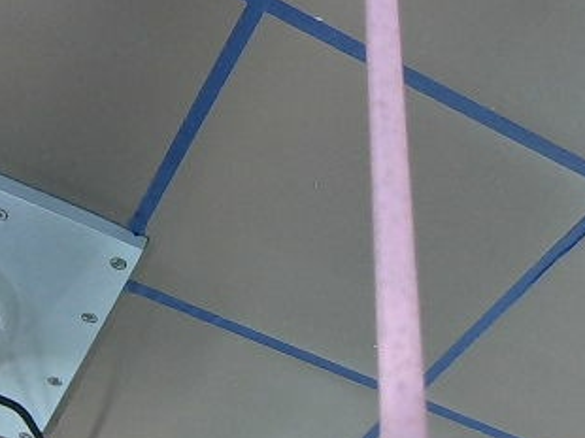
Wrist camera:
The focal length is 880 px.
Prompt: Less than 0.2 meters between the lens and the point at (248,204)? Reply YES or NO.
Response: NO.

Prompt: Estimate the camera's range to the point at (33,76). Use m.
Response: 0.501 meters.

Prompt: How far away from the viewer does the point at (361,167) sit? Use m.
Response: 0.519 meters.

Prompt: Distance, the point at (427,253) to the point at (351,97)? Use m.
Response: 0.125 meters.

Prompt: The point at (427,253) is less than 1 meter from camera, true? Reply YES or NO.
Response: YES.

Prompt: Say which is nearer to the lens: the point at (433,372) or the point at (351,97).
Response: The point at (351,97).

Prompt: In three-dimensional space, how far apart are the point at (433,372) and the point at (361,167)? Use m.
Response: 0.190 meters.

